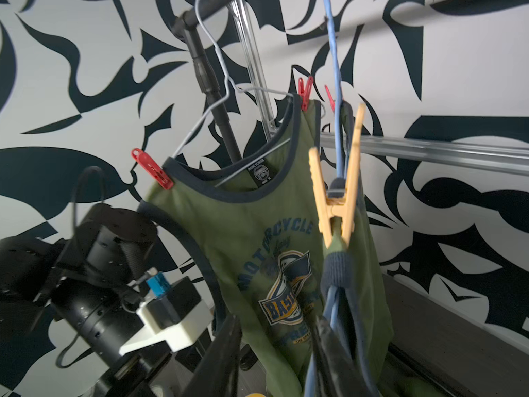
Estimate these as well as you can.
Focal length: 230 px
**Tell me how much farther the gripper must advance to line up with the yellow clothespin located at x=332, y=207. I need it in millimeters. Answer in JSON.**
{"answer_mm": 51}

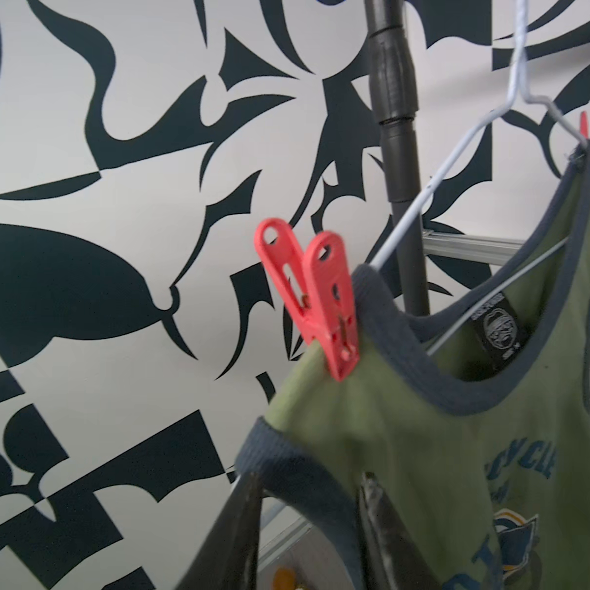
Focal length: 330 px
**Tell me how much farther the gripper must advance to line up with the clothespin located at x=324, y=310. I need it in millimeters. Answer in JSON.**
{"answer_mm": 29}

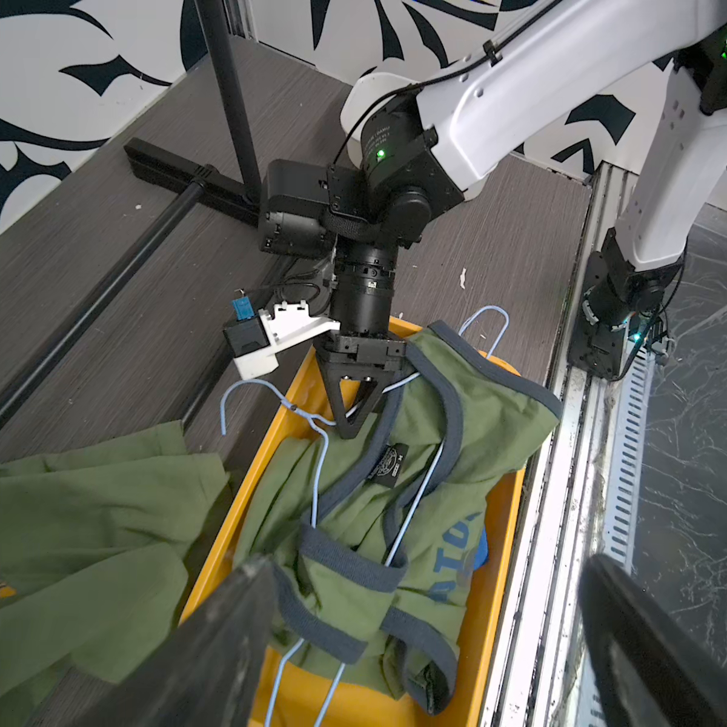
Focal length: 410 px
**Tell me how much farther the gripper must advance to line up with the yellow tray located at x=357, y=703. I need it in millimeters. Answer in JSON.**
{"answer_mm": 128}

